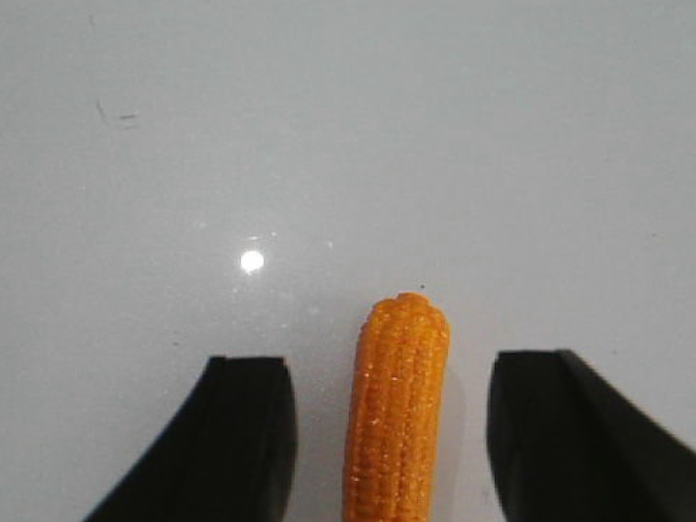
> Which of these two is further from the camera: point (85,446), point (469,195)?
The more distant is point (469,195).
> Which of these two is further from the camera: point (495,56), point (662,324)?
The more distant is point (495,56).
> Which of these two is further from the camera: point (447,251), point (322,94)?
The more distant is point (322,94).
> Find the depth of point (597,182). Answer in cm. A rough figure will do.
The camera is 44 centimetres from point (597,182).
